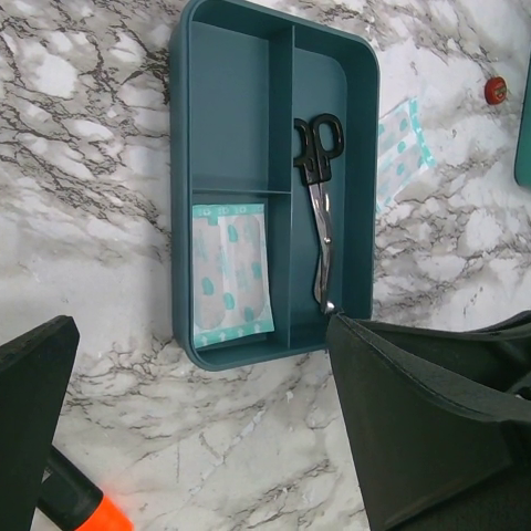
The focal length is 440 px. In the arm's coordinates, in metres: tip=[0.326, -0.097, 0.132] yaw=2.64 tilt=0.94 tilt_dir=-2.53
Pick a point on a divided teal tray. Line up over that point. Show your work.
Divided teal tray: at (253, 66)
Where the gripper would land: (103, 293)
Offset right in the picture ≈ 0.100 m
Offset up in the picture ≈ 0.145 m
Picture right, in the arm's axes = (cos(yaw), sin(yaw)) = (cos(2.64), sin(2.64)) = (-0.877, 0.481)
Picture up, in the arm's axes = (-sin(yaw), cos(yaw)) = (-0.481, -0.877)
Move = offset right × picture right + offset up × picture up = 0.100 × (-0.877, 0.481) + 0.145 × (-0.481, -0.877) = (-0.157, -0.079) m
Target = tip + move = (0.326, -0.097) + (-0.157, -0.079) = (0.169, -0.176) m
Length of the move = √((-0.157)² + (-0.079)²) = 0.176 m
Lined up before moving (within 0.02 m)? 0.176 ≥ 0.02, so no
